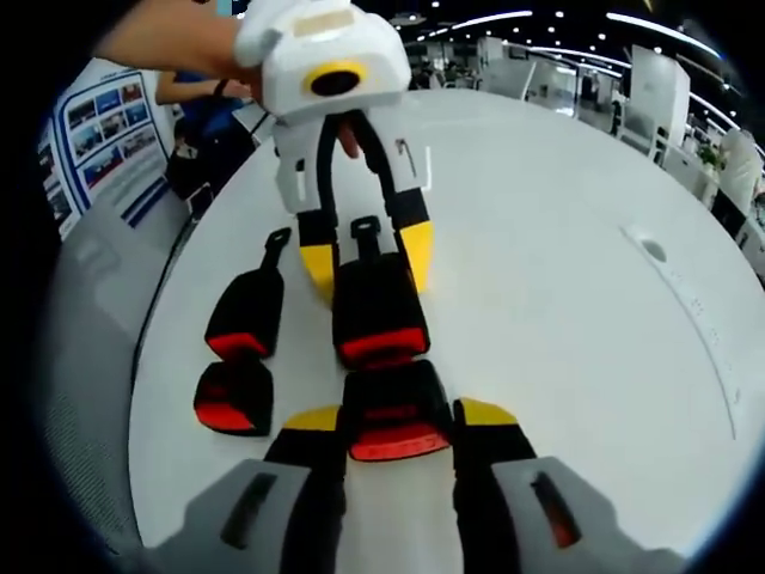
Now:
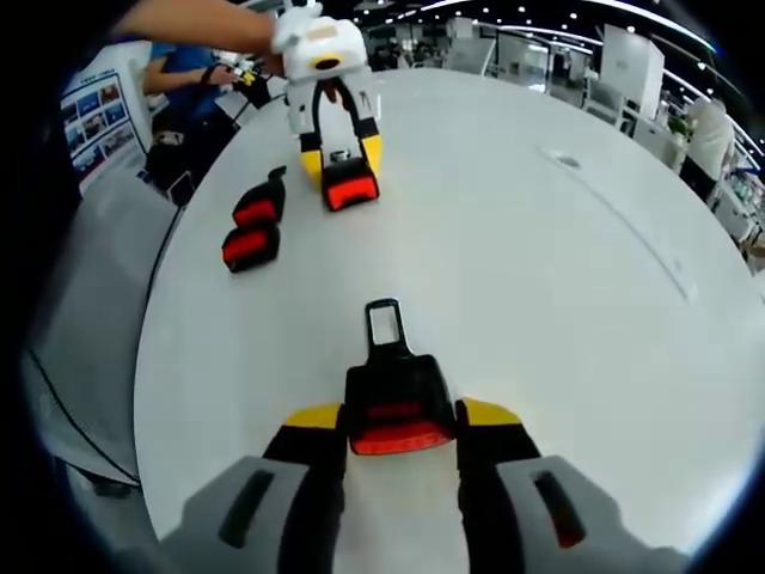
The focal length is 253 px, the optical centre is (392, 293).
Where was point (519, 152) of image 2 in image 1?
[604, 237]
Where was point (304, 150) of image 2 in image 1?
[304, 241]
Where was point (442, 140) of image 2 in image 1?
[510, 210]
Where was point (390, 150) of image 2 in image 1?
[438, 223]
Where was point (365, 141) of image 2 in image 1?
[404, 232]
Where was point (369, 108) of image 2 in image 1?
[413, 170]
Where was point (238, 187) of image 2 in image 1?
[232, 249]
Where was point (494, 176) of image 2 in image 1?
[586, 295]
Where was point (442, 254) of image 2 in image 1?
hidden
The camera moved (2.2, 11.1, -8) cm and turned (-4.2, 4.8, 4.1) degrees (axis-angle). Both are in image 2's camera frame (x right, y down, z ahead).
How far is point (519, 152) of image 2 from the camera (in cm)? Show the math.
Match in image 1: (604, 237)
Lens distortion: too large to triangulate
Estimated depth ≈ 28.3 cm
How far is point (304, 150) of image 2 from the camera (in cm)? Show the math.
Match in image 1: (304, 241)
Lens distortion: too large to triangulate
Estimated depth ≈ 22.2 cm
